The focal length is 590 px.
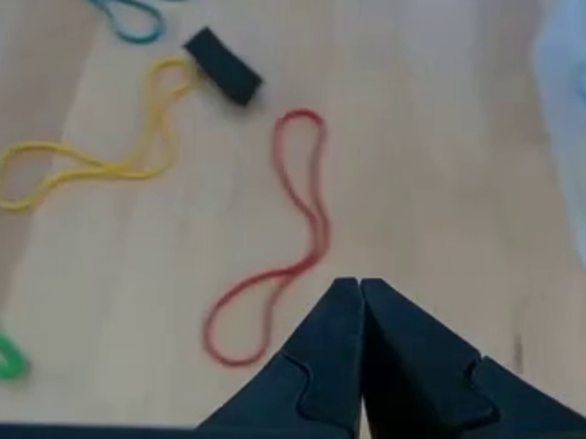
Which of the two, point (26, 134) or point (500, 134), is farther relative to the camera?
point (500, 134)

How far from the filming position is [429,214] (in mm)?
307

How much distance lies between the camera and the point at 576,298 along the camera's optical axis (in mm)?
291

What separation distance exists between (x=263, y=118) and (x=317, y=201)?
60 millimetres

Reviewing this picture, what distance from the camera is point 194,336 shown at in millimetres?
264

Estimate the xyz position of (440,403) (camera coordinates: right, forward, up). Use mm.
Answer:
(16, 63, -20)

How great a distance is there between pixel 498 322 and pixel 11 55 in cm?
30.2

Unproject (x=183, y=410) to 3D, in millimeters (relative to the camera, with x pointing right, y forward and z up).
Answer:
(-46, 249, -81)

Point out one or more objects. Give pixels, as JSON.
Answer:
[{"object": "red band", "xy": [319, 233]}]

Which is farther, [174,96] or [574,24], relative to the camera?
[574,24]

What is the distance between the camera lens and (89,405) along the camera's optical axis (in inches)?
9.70

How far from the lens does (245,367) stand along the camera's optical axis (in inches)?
10.23

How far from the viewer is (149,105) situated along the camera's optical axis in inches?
12.74

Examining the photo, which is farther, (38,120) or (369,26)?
(369,26)

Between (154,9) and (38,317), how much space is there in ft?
0.66

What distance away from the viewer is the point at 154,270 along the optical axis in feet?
0.91

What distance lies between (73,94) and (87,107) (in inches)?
0.51

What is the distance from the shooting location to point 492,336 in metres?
0.28
